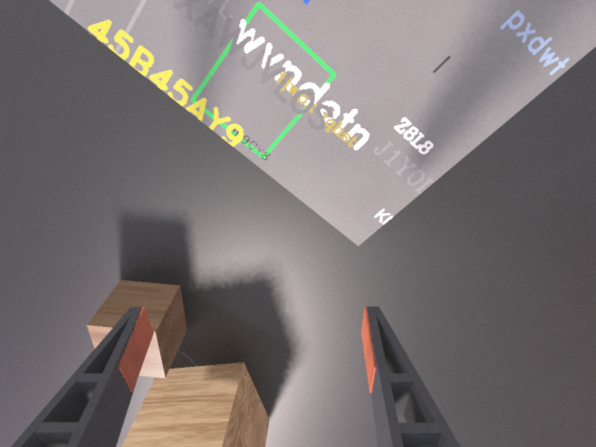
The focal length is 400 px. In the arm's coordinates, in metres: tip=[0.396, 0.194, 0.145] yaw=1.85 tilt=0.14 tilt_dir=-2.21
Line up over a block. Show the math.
Block: at (201, 410)
Where the gripper would land: (276, 237)
Error right in the picture ≈ -0.039 m
Error up in the picture ≈ -0.091 m
Picture right, in the arm's axes = (cos(yaw), sin(yaw)) = (cos(1.85), sin(1.85)) = (-0.276, 0.961)
Picture up, in the arm's axes = (-sin(yaw), cos(yaw)) = (-0.961, -0.276)
Move = error right × picture right + error up × picture up = -0.039 × (-0.276, 0.961) + (-0.091) × (-0.961, -0.276) = (0.098, -0.012) m
Goal = tip + move = (0.396, 0.194) + (0.098, -0.012) = (0.494, 0.182) m
Length of the move = √(0.098² + (-0.012)²) = 0.099 m
Lined up before moving (within 0.02 m)? 0.099 ≥ 0.02, so no
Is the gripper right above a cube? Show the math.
Cube: at (160, 316)
Where the gripper would land: (276, 237)
Error right in the picture ≈ -0.053 m
Error up in the picture ≈ -0.032 m
Picture right, in the arm's axes = (cos(yaw), sin(yaw)) = (cos(1.85), sin(1.85)) = (-0.276, 0.961)
Picture up, in the arm's axes = (-sin(yaw), cos(yaw)) = (-0.961, -0.276)
Move = error right × picture right + error up × picture up = -0.053 × (-0.276, 0.961) + (-0.032) × (-0.961, -0.276) = (0.045, -0.042) m
Goal = tip + move = (0.396, 0.194) + (0.045, -0.042) = (0.441, 0.152) m
Length of the move = √(0.045² + (-0.042)²) = 0.062 m
Lined up (within 0.02 m)? 0.062 ≥ 0.02, so no
